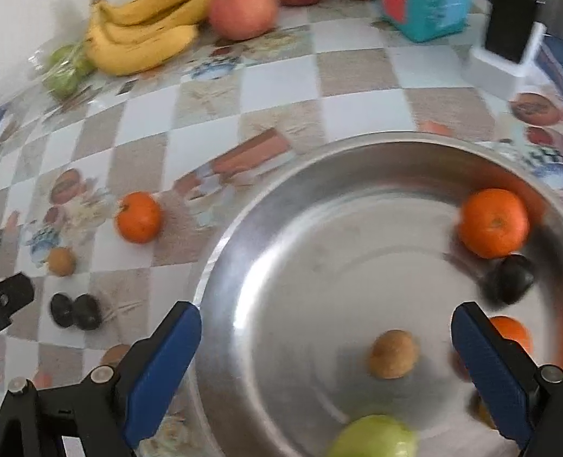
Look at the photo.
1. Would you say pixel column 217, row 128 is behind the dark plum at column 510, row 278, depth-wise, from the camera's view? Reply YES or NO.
YES
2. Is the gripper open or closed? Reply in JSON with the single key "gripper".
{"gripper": "open"}
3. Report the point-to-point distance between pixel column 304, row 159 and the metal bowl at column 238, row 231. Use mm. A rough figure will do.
56 mm
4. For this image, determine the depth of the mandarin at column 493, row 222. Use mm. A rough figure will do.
147 mm
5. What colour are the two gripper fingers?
Dark blue
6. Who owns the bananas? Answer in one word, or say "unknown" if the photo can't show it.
Unknown
